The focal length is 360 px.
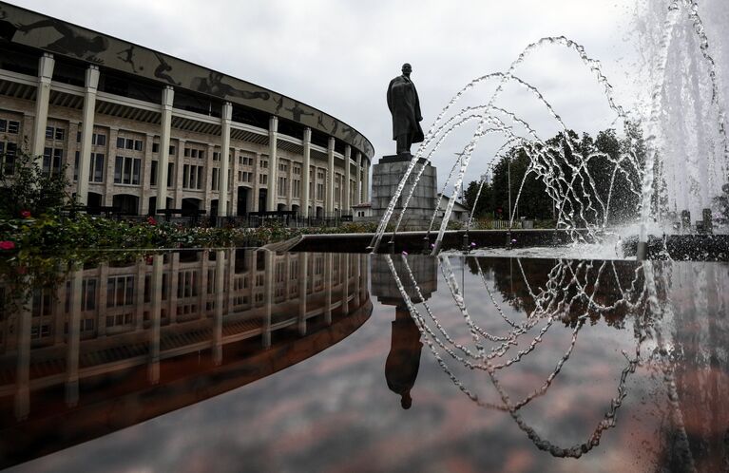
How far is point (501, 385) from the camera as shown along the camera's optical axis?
1.22 metres

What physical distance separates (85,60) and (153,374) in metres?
31.9

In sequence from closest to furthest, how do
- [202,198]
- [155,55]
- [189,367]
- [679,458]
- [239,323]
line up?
[679,458]
[189,367]
[239,323]
[155,55]
[202,198]

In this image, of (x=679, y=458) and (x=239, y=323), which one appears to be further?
(x=239, y=323)

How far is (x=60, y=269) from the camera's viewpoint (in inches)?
172

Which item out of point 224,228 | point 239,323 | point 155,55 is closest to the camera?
point 239,323

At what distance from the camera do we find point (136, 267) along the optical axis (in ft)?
15.5

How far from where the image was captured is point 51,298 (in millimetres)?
2707

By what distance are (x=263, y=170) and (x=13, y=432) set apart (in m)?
43.7

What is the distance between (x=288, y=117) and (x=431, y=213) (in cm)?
2777

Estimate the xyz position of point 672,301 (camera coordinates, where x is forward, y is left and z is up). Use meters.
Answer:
(2.49, -2.13, -0.45)

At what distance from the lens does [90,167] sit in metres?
31.1

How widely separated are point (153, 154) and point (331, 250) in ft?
109

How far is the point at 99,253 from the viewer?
6.97 m

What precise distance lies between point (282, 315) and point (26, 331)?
130 centimetres

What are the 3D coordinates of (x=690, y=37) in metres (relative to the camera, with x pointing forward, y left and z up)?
(11.76, -10.67, 6.52)

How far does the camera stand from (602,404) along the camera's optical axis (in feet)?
3.47

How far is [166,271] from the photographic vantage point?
4.44m

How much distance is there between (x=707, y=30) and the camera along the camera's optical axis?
1250 centimetres

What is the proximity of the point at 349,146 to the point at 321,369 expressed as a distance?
156 feet

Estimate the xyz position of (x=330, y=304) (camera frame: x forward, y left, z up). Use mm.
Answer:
(2568, 245, -486)

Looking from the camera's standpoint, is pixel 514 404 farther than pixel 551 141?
No

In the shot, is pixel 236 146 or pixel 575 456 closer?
pixel 575 456
